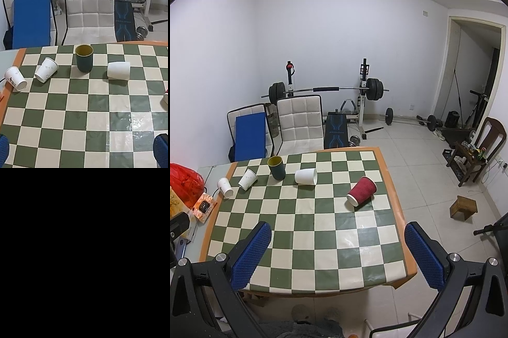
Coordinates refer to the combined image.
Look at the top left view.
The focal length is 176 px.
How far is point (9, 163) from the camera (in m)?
0.54
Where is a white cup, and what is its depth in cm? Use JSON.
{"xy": [118, 70], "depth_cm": 67.8}
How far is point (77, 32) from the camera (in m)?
1.42
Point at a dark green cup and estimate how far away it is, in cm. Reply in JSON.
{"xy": [84, 58], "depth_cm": 69.8}
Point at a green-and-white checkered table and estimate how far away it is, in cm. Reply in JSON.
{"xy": [102, 124], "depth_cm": 61.3}
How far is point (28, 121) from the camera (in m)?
0.64
